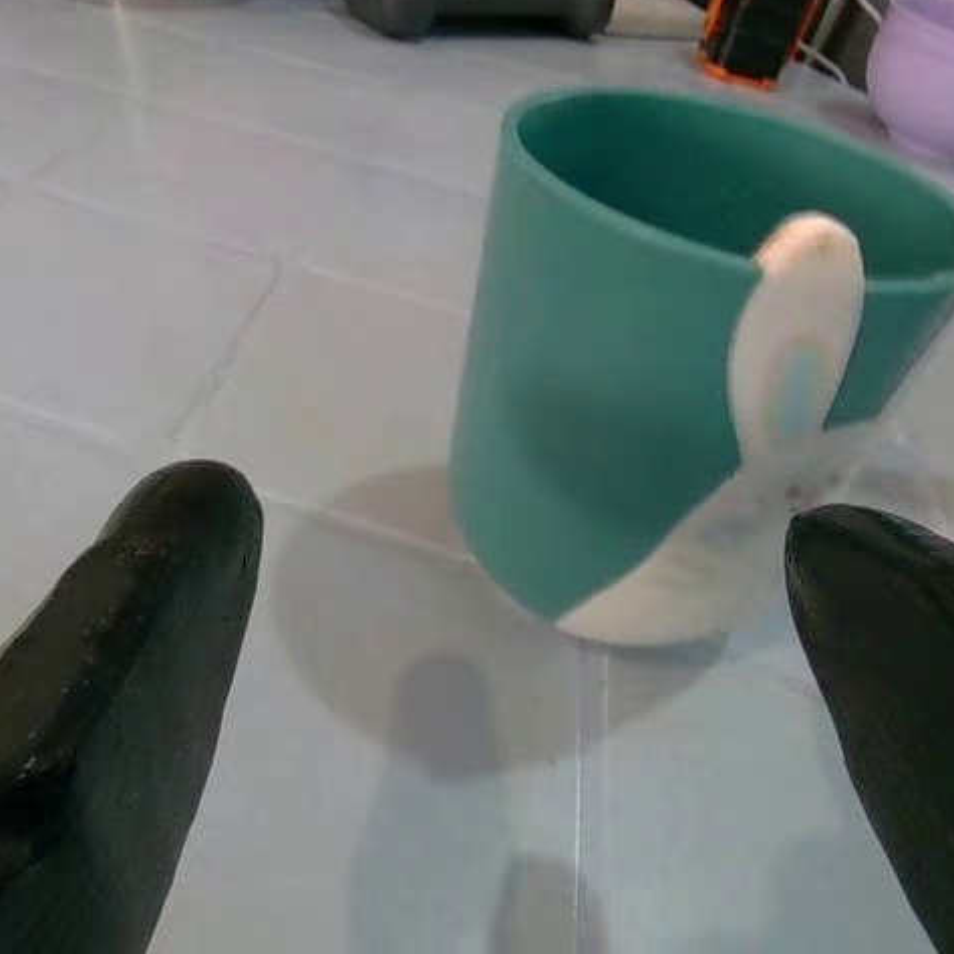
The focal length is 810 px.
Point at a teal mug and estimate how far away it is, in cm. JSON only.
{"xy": [620, 502], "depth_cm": 14.0}
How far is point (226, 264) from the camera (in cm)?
27.4
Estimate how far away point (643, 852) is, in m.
0.145
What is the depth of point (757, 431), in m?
0.124
